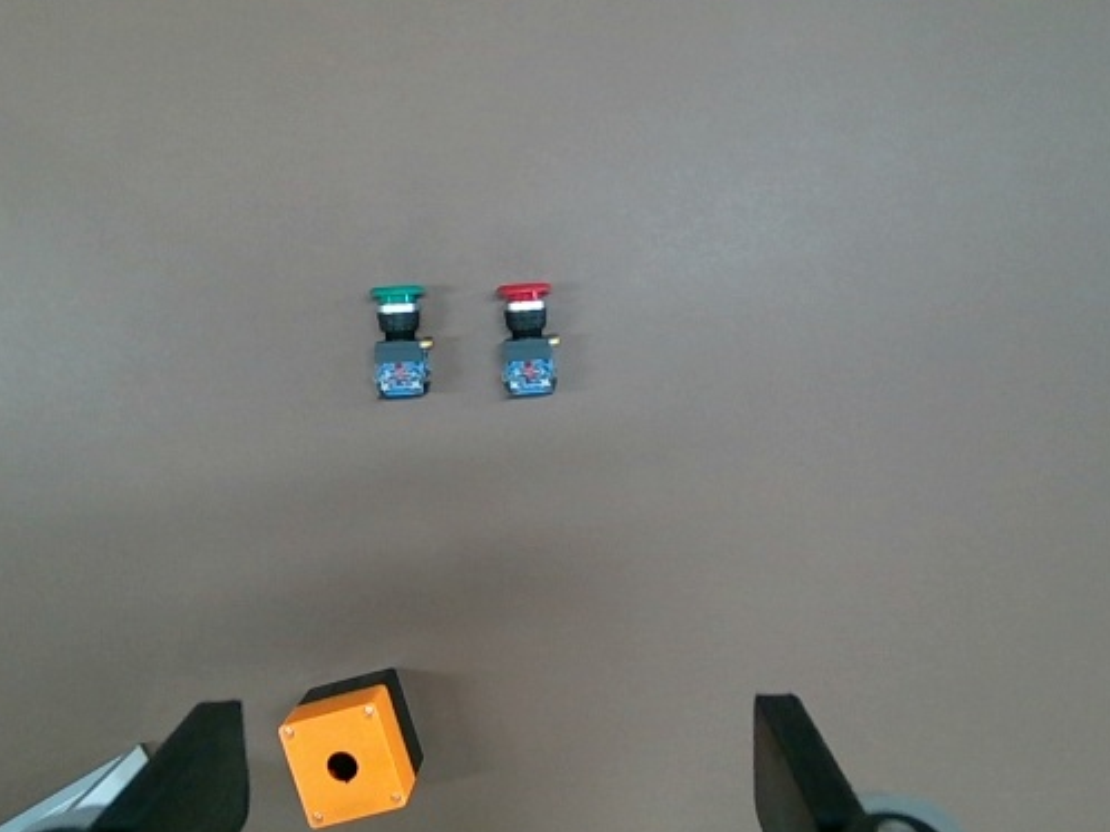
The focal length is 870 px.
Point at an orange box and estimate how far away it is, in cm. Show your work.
Position in the image: (353, 746)
Edges: (291, 768), (413, 731)
Size in pixels = sqrt((413 - 291)^2 + (768 - 731)^2) = 127 px
Actual size: about 8.7 cm
Depth = focal length * actual size / size in pixels = 870 * 8.7 / 127 = 59.6 cm
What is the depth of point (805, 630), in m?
0.64
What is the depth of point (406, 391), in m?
0.61
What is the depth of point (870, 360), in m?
0.62
